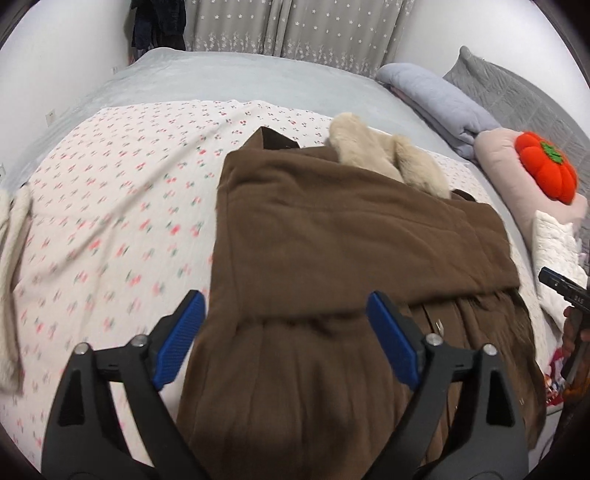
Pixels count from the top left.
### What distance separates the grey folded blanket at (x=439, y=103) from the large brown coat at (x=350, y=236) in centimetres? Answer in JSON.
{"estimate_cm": 94.5}

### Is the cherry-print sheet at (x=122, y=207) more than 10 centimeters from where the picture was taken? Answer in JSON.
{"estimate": true}

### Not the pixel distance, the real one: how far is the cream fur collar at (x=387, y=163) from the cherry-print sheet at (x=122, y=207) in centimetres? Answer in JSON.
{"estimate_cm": 39.6}

